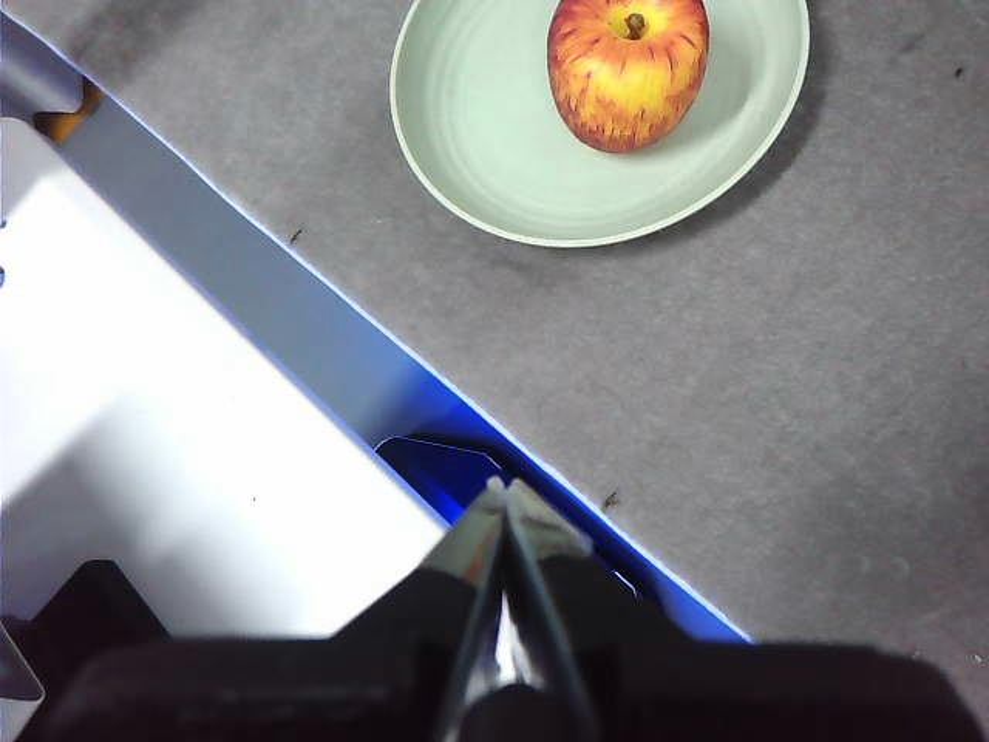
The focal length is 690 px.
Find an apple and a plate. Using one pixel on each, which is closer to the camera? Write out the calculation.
Apple: at (629, 70), depth ≈ 28.4 cm
Plate: at (481, 139), depth ≈ 36.9 cm
Comparison: 28.4 < 36.9
Closer: apple
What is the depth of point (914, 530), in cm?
27.7
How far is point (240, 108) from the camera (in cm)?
41.6
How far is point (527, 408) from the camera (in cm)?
32.8
